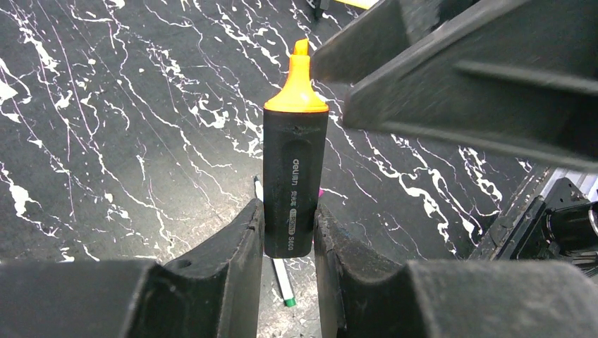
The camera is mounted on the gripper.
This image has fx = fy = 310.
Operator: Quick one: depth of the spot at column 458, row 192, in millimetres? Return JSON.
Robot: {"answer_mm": 411}
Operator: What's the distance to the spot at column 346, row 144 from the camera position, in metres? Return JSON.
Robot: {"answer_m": 0.383}
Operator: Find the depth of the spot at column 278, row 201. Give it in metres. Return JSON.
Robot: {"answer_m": 0.135}
